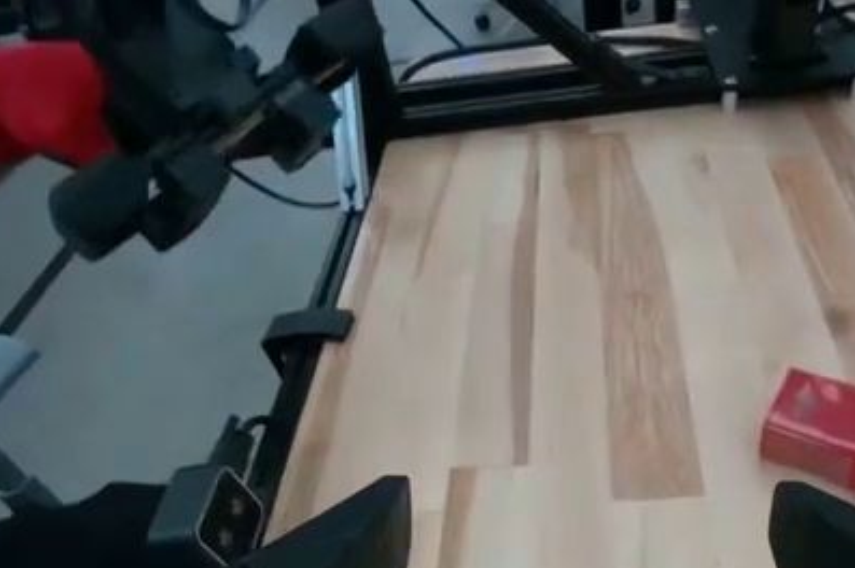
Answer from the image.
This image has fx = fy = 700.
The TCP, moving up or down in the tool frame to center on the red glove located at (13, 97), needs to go 6.9 centimeters up.
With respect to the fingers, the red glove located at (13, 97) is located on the left.
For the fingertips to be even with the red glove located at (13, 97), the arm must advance 25.4 centimeters.
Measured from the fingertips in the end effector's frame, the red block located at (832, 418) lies 13.7 centimeters to the right, 7.7 centimeters down and 21.8 centimeters forward.
